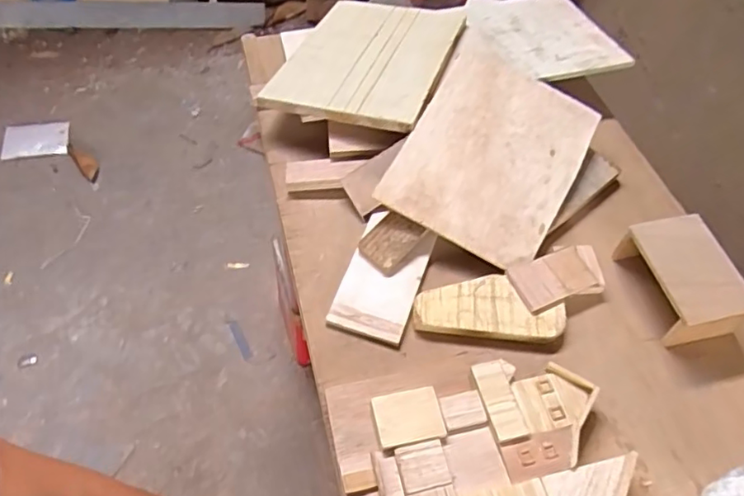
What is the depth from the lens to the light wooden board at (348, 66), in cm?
88.5
